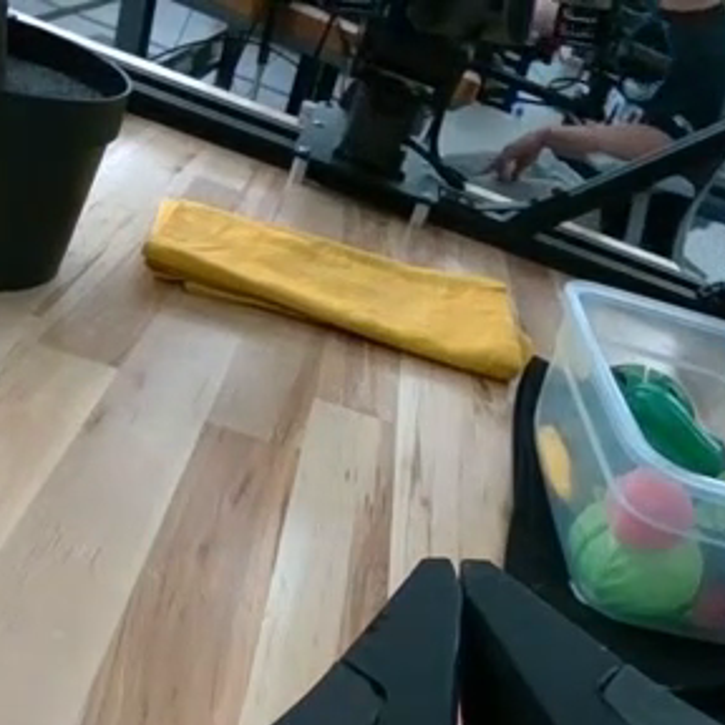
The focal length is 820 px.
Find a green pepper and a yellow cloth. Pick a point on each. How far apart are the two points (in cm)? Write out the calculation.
Green pepper: at (655, 399), depth ≈ 34.8 cm
Yellow cloth: at (431, 313), depth ≈ 51.8 cm
Gap across the image ≈ 11.1 cm
Depth gap = 51.8 - 34.8 = 17.0 cm
Distance = √(gap across the image² + depth gap²) = √(11.1² + 17.0²) = 20.3 cm
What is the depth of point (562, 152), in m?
0.695
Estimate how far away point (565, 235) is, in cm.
75.6
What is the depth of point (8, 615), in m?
0.248
